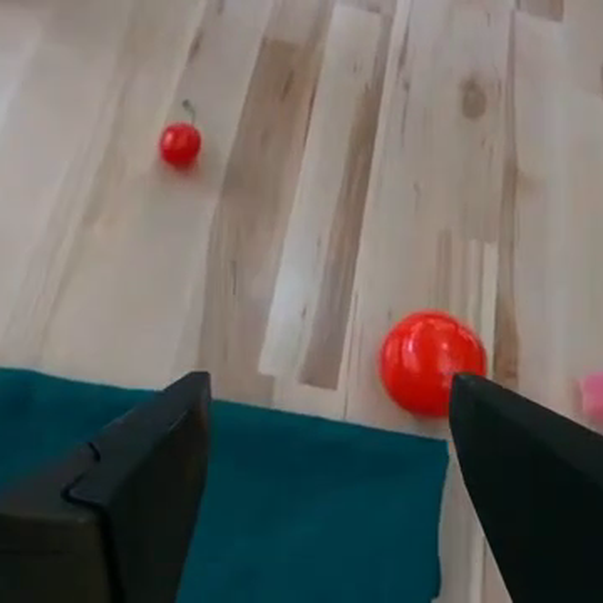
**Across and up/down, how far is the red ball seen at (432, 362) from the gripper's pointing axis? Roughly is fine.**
right 6 centimeters, down 6 centimeters

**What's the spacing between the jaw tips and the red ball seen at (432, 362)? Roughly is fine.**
17 centimeters

